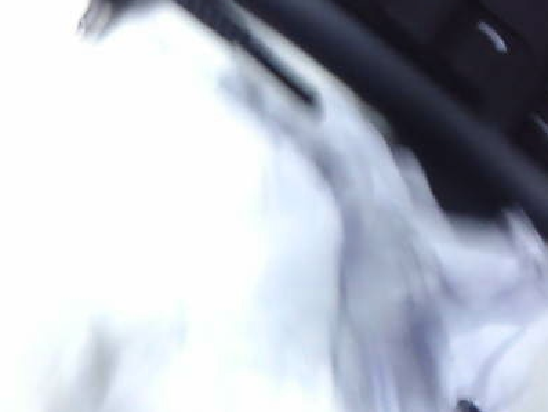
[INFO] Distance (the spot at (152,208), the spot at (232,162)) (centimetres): 2
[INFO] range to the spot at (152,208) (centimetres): 15
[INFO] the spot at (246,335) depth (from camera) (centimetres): 16
